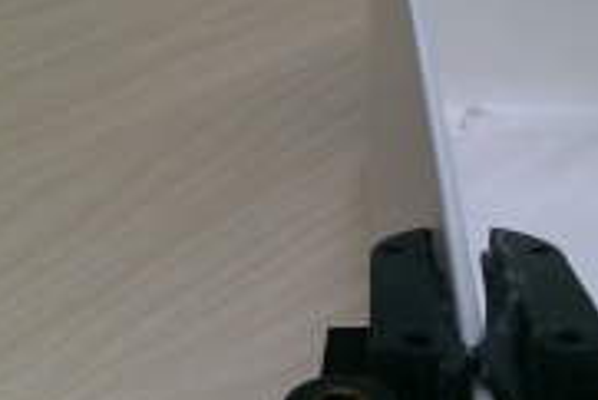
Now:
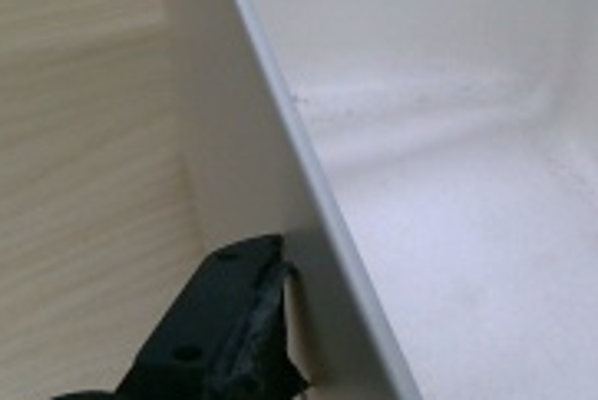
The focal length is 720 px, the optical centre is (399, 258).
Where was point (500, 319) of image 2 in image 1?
hidden
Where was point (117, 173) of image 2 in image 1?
[158, 200]
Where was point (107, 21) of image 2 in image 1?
[117, 52]
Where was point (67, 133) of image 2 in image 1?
[102, 169]
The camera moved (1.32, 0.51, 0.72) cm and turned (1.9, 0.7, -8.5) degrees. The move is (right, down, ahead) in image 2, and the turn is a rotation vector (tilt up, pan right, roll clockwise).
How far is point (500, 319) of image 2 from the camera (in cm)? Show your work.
In image 1: hidden, so can't triangulate
Depth ≈ 24.8 cm
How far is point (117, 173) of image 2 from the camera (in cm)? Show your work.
In image 1: (158, 200)
Lens distortion: small
Corrected for the turn = (158, 200) rotated by (-1.9, -0.7, 8.5) degrees = (158, 188)
Parallax in x = 158 - 117 = 41 px
Pixels from centre = 158 - 399 = -241 px
Depth = (focal length × move right - pixels from centre × move ahead) / parallax = (720 × 1.32 - (-241) × 0.72) / 41 = (950.4 - (-173.52)) / 41 = 1123.92 / 41 = 27.4 cm
